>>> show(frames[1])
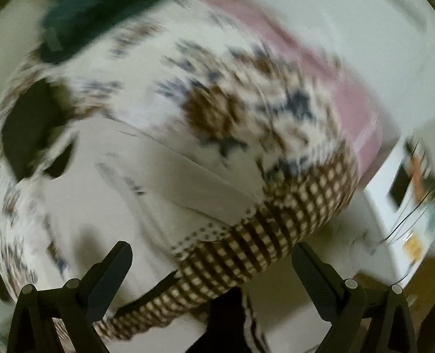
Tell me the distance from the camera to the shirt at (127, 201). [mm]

258 mm, roughly.

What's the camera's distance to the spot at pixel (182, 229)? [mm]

I'd estimate 249 mm.

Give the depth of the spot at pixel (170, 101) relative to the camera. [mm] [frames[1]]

The spot at pixel (170, 101) sits about 269 mm away.

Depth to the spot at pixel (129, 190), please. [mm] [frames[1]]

It's roughly 261 mm from the lens.

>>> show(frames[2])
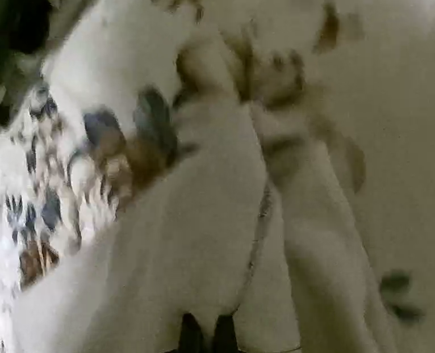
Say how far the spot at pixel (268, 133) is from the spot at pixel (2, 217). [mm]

approx 443 mm

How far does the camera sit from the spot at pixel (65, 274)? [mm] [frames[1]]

Its depth is about 238 mm.

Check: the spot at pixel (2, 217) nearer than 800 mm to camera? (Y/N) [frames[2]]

Y.

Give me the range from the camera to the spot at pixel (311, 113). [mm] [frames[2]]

That's 197 mm.

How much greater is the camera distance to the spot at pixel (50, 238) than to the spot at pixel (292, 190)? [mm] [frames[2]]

Something like 169 mm.

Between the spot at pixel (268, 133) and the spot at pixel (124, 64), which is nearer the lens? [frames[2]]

That would be the spot at pixel (268, 133).

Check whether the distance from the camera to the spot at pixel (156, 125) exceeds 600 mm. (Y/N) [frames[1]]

N.

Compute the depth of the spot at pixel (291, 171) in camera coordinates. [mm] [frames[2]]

It's about 195 mm away.

